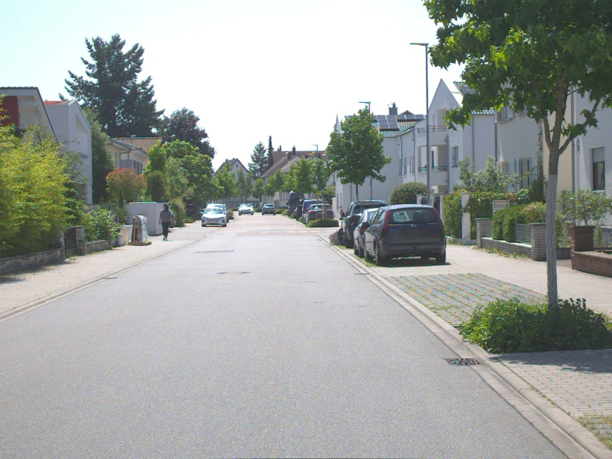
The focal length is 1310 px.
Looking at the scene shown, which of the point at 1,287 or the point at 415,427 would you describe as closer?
the point at 415,427

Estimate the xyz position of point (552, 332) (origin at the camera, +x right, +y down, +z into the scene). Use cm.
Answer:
(247, 103, 1316)

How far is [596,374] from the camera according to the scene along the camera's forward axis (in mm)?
11122

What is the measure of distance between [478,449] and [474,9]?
25.7ft

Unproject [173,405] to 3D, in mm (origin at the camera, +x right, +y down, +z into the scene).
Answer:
(-990, 1307, 9800)

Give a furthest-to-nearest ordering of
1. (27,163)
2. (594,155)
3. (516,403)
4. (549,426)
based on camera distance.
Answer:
(594,155) → (27,163) → (516,403) → (549,426)

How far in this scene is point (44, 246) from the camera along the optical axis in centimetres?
3487

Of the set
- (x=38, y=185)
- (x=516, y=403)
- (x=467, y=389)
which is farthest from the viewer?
(x=38, y=185)

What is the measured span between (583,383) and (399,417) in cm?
210

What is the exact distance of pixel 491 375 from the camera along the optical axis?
11464 mm

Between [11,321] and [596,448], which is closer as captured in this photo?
[596,448]

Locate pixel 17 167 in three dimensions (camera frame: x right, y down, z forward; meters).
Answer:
(-6.51, -1.38, 29.57)

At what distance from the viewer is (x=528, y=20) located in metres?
13.5

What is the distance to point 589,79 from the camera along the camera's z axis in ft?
46.3

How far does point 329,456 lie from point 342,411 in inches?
68.9

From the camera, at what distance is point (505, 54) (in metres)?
13.0

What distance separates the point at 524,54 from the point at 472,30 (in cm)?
84

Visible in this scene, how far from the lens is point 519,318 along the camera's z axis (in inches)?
533

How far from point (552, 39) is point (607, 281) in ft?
33.5

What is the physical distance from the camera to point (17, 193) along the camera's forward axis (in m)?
28.9

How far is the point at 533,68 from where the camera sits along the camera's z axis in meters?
13.1

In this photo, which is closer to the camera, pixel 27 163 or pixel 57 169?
pixel 27 163

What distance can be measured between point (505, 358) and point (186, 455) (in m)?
5.33
